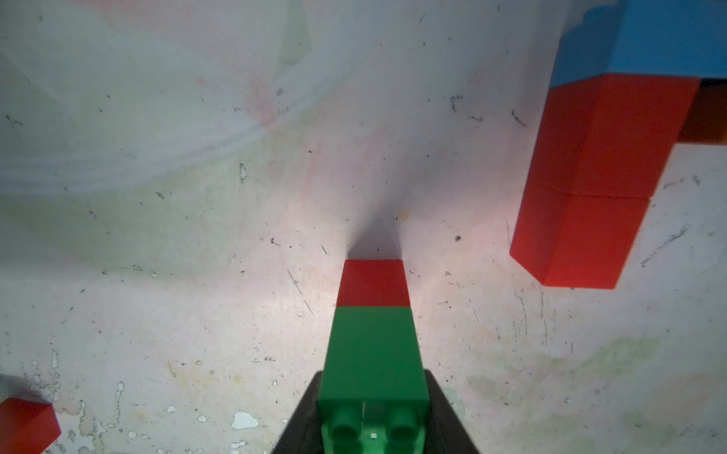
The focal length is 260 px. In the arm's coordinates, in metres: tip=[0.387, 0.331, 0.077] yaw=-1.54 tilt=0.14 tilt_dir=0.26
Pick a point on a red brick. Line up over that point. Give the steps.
Red brick: at (373, 283)
Spot straight below the gripper: (372, 289)
Offset right in the image ≈ 0.001 m
Offset up in the image ≈ 0.019 m
Image right, in the arm's axes = (cos(yaw), sin(yaw)) = (cos(-1.54), sin(-1.54)) = (0.031, -1.000)
Image up, in the arm's axes = (-sin(yaw), cos(yaw)) = (1.000, 0.031)
Move = offset right × image right + offset up × image up = 0.001 × (0.031, -1.000) + 0.019 × (1.000, 0.031) = (0.019, 0.000) m
New position = tip + move = (0.387, 0.331) + (0.019, 0.000) = (0.406, 0.331) m
Length of the move = √(0.019² + 0.000²) = 0.019 m
Lined up to begin with (within 0.02 m)? 0.019 < 0.02, so yes
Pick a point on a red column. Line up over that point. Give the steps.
Red column: at (590, 177)
Spot straight below the gripper: (372, 289)
Offset right in the image ≈ 0.087 m
Offset up in the image ≈ 0.066 m
Image right, in the arm's axes = (cos(yaw), sin(yaw)) = (cos(-1.54), sin(-1.54)) = (0.031, -1.000)
Image up, in the arm's axes = (-sin(yaw), cos(yaw)) = (1.000, 0.031)
Move = offset right × image right + offset up × image up = 0.087 × (0.031, -1.000) + 0.066 × (1.000, 0.031) = (0.069, -0.085) m
New position = tip + move = (0.387, 0.331) + (0.069, -0.085) = (0.456, 0.246) m
Length of the move = √(0.069² + (-0.085)²) = 0.109 m
Lined up to begin with (within 0.02 m)? 0.109 ≥ 0.02, so no
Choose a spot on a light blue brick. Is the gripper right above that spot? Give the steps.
Light blue brick: at (645, 42)
Spot straight below the gripper: (372, 289)
Offset right in the image ≈ 0.092 m
Offset up in the image ≈ 0.108 m
Image right, in the arm's axes = (cos(yaw), sin(yaw)) = (cos(-1.54), sin(-1.54)) = (0.031, -1.000)
Image up, in the arm's axes = (-sin(yaw), cos(yaw)) = (1.000, 0.031)
Move = offset right × image right + offset up × image up = 0.092 × (0.031, -1.000) + 0.108 × (1.000, 0.031) = (0.111, -0.089) m
New position = tip + move = (0.387, 0.331) + (0.111, -0.089) = (0.498, 0.242) m
Length of the move = √(0.111² + (-0.089)²) = 0.142 m
Lined up (within 0.02 m)? 0.142 ≥ 0.02, so no
